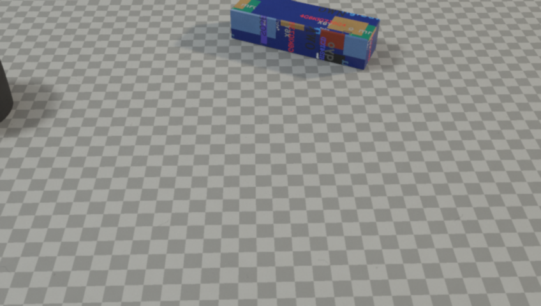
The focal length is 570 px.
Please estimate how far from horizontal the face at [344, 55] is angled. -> 90°
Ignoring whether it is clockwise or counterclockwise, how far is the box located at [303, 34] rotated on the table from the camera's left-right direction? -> 23°
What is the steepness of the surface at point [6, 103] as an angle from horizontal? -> 86°
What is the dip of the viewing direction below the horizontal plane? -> 43°
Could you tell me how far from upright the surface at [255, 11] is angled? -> 88°
